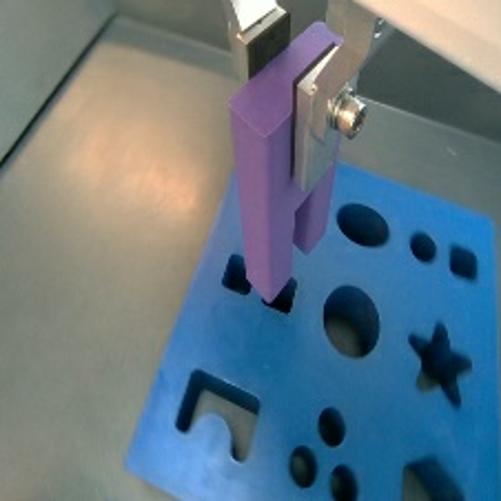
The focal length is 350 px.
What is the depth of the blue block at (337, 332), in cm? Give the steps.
Physical size ≈ 24.1 cm
Edge pixels: (174, 332), (495, 332)
Apparent size = 495 − 174 = 321 px
Distance from the camera = focal length × physical size ÷ apparent size = 350 × 24.1 ÷ 321 = 26.3 cm
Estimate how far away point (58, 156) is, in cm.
37.7
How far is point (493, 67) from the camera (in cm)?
6.3
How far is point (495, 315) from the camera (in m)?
0.266
